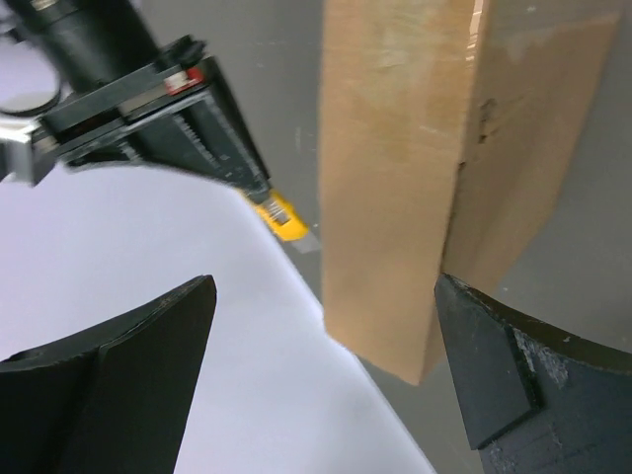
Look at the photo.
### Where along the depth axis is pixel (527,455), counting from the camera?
8.3 cm

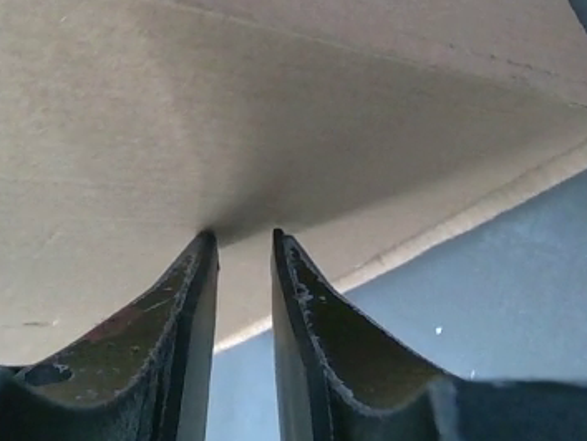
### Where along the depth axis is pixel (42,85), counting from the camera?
8.8 cm

